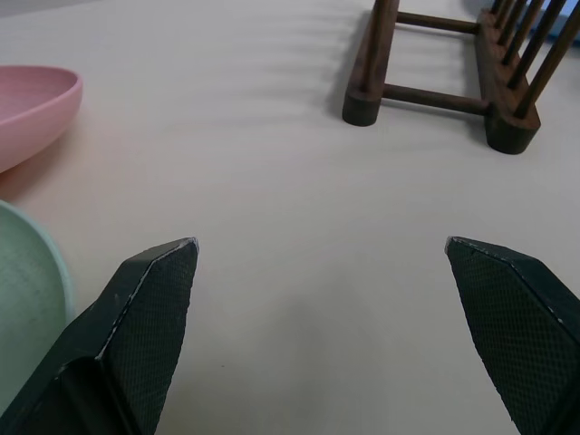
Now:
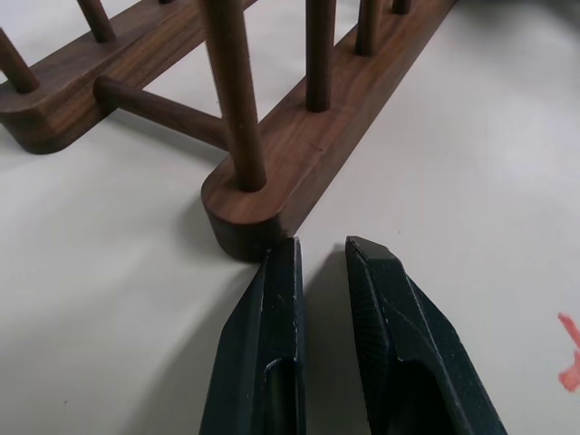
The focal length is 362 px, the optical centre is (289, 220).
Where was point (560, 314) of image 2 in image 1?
out of view
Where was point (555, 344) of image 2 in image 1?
out of view
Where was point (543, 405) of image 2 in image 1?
out of view
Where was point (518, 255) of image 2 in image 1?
out of view
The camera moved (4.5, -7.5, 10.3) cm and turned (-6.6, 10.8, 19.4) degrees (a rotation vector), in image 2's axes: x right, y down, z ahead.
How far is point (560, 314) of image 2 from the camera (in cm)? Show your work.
Same point in image 1: out of view, so can't triangulate
Depth by eye ~ 9.3 cm
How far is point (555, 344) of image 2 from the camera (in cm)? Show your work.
Same point in image 1: out of view, so can't triangulate
Depth by eye ~ 8.9 cm
